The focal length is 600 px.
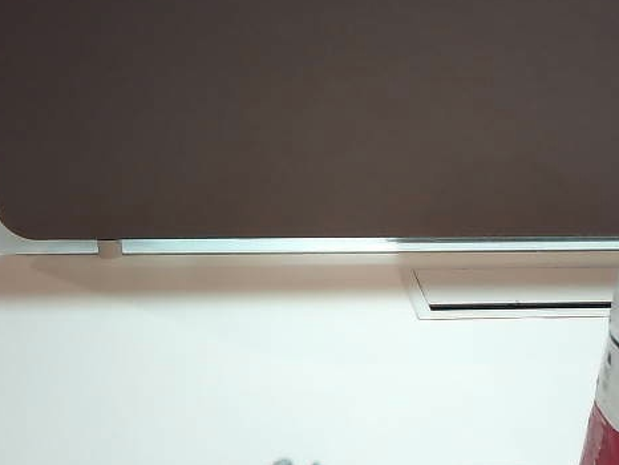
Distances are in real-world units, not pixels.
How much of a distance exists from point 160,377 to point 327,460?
151mm

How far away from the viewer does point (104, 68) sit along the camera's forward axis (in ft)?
1.91

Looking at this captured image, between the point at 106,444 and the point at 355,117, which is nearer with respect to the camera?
the point at 106,444

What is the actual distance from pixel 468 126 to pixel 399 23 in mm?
124

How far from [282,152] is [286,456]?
1.081 feet

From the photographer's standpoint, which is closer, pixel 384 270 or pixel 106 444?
pixel 106 444

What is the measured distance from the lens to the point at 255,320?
1.732ft

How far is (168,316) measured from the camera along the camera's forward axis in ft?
1.77

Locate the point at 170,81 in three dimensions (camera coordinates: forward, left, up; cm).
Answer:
(58.5, 13.0, 14.2)

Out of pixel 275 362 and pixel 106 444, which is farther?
pixel 275 362

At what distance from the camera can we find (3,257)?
0.66 metres

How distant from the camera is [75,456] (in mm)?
374

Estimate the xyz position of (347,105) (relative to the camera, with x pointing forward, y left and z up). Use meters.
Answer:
(0.593, -0.037, 0.124)

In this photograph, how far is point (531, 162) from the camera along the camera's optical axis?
24.36 inches

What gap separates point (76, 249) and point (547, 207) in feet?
1.69

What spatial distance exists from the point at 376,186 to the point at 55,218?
0.33m

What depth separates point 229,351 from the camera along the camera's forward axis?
0.48 meters

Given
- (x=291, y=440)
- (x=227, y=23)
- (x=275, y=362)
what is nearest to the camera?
(x=291, y=440)

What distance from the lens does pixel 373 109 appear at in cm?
59.5

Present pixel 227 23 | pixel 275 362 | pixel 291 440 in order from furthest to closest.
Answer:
pixel 227 23 → pixel 275 362 → pixel 291 440

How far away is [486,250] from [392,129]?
7.26 inches

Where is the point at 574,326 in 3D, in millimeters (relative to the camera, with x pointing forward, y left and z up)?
(512, -232, -82)

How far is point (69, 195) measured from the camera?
0.64 meters
